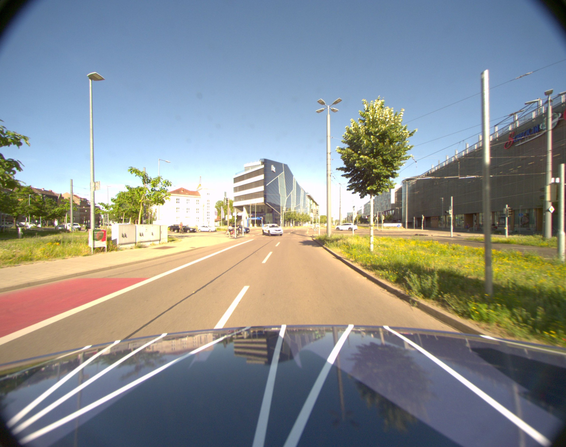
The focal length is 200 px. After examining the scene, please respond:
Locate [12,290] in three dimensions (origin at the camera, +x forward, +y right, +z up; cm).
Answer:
(515, -704, -168)

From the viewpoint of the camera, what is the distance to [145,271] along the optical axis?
24.6ft

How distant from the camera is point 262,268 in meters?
7.52

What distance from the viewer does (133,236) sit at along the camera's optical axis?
464 inches

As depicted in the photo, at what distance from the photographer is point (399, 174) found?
8052mm

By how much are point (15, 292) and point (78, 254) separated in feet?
16.8

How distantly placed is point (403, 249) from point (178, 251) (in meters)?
13.5

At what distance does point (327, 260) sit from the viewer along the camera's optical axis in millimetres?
9194

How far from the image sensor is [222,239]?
844 inches

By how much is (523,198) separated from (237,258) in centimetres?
5952

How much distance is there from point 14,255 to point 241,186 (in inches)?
2680

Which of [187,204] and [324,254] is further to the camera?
[187,204]

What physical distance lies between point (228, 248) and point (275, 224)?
1458 cm

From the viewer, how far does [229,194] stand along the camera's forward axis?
3228 centimetres

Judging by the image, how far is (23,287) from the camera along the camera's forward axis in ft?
17.5

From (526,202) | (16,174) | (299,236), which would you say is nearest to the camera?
(16,174)

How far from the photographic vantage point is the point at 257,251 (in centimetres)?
1226

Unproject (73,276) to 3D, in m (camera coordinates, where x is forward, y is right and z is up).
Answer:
(6.40, -6.80, -1.65)

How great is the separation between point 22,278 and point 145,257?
160 inches

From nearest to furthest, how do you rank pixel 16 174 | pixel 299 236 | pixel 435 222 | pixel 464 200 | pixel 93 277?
pixel 93 277 → pixel 16 174 → pixel 299 236 → pixel 464 200 → pixel 435 222

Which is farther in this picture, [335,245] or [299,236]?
[299,236]

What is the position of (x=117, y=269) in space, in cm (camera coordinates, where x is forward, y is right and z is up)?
(754, -633, -166)

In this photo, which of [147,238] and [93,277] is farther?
[147,238]
